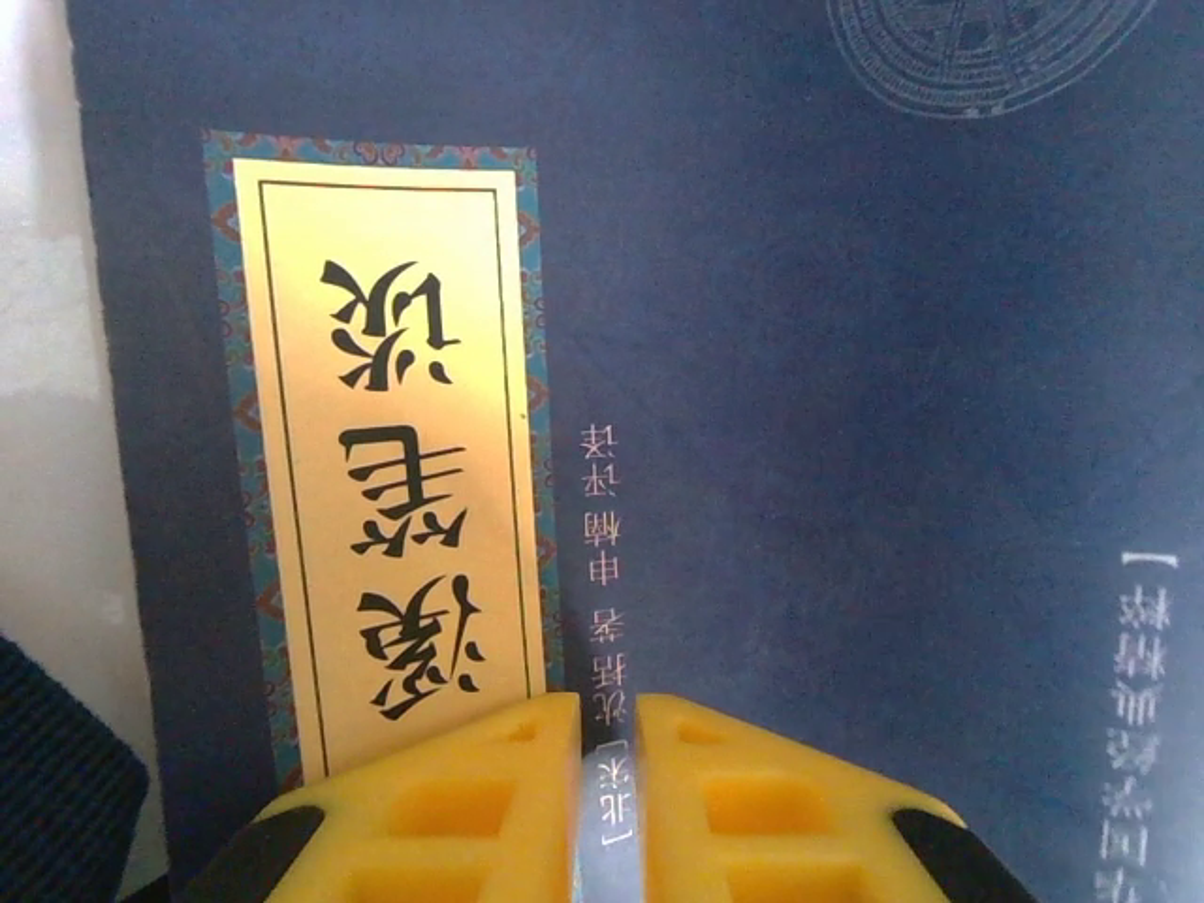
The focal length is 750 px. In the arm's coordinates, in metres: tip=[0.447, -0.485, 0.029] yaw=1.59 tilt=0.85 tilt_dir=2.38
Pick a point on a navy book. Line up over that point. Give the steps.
Navy book: at (791, 377)
Spot straight below the gripper: (609, 726)
Error right in the image ≈ 0.016 m
Error up in the image ≈ 0.044 m
Image right, in the arm's axes = (cos(yaw), sin(yaw)) = (cos(1.59), sin(1.59)) = (-0.019, 1.000)
Image up, in the arm's axes = (-sin(yaw), cos(yaw)) = (-1.000, -0.019)
Move = error right × image right + error up × image up = 0.016 × (-0.019, 1.000) + 0.044 × (-1.000, -0.019) = (-0.044, 0.015) m
New position = tip + move = (0.447, -0.485) + (-0.044, 0.015) = (0.403, -0.470) m
Length of the move = √((-0.044)² + 0.015²) = 0.046 m
Lined up already (within 0.02 m)? 0.046 ≥ 0.02, so no
